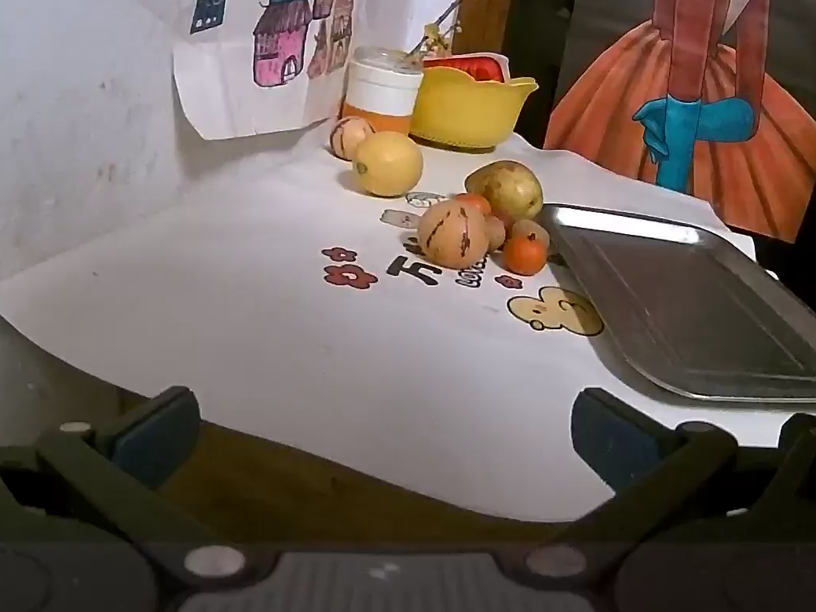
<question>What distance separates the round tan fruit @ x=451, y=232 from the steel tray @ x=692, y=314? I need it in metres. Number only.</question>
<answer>0.179</answer>
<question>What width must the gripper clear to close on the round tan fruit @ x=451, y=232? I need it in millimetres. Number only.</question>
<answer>43</answer>
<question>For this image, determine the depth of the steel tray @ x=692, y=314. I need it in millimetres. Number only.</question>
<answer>361</answer>
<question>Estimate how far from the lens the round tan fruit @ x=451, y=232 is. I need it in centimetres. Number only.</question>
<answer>35.5</answer>
